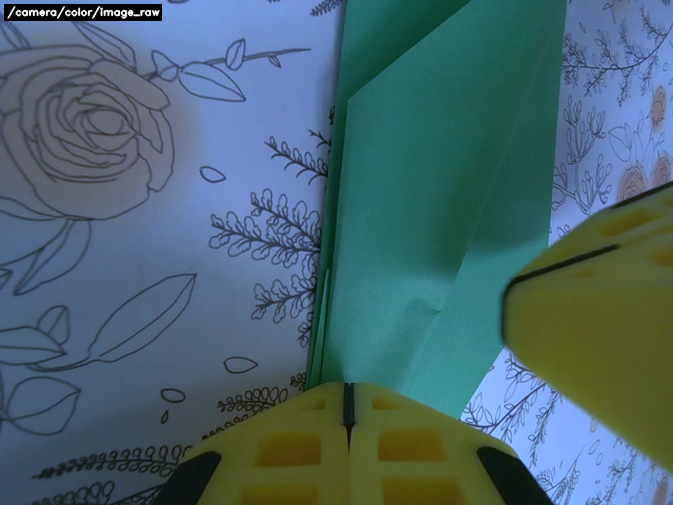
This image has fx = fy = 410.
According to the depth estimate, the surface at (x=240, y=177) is eight centimetres from the camera.
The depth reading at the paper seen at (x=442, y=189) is eleven centimetres.
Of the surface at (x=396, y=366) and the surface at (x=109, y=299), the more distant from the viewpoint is the surface at (x=396, y=366).
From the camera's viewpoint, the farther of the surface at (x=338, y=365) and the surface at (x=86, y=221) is the surface at (x=338, y=365).
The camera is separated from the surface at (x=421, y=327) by eleven centimetres.
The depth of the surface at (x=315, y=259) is nine centimetres.
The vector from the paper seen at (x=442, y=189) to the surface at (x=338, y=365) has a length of five centimetres.
